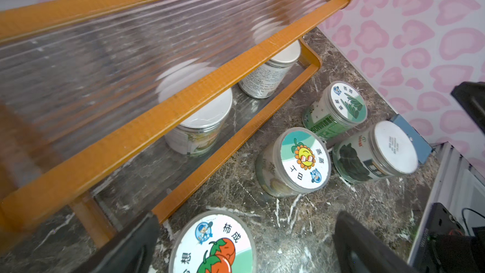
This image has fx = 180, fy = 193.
Query: How much more must the gripper move forward for its fingers to be level with the leaf-sticker jar at pixel (333,114), in mm?
Result: 224
Query: Find the left/right offset of the leaf-sticker jar at pixel (333,114) relative to the tips of the gripper. (in mm) Use signs: + is right.
Result: 155
Query: I need to line up with the sunflower jar at pixel (293,164). How far sideways, in mm? Positive means right.
Result: 64
Query: Please estimate how far the sunflower jar at pixel (293,164) lies ahead of the gripper tips along its pointing axis. (in mm)
Result: 127
